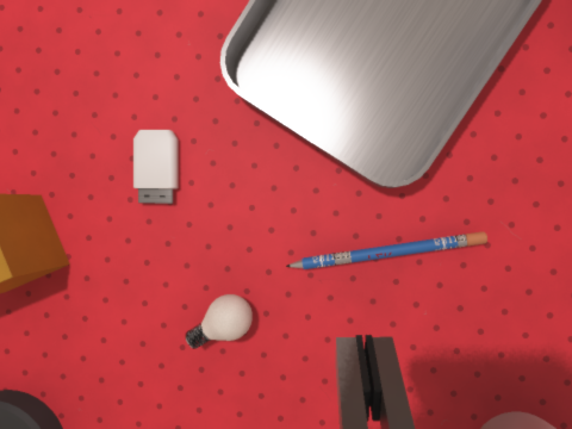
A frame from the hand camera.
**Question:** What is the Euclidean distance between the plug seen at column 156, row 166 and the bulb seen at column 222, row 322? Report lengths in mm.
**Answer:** distance from the plug seen at column 156, row 166 to the bulb seen at column 222, row 322 is roughly 117 mm

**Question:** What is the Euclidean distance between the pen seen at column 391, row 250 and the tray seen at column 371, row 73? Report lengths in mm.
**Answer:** distance from the pen seen at column 391, row 250 to the tray seen at column 371, row 73 is roughly 122 mm

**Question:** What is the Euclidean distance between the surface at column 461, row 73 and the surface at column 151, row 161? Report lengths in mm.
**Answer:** distance from the surface at column 461, row 73 to the surface at column 151, row 161 is roughly 221 mm

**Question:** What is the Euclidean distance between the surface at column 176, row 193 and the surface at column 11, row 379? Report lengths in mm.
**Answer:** distance from the surface at column 176, row 193 to the surface at column 11, row 379 is roughly 190 mm

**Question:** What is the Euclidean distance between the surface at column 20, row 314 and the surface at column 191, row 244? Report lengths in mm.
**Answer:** distance from the surface at column 20, row 314 to the surface at column 191, row 244 is roughly 141 mm

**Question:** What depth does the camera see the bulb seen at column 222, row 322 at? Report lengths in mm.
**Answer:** Measured from the camera, the bulb seen at column 222, row 322 is 279 mm away.

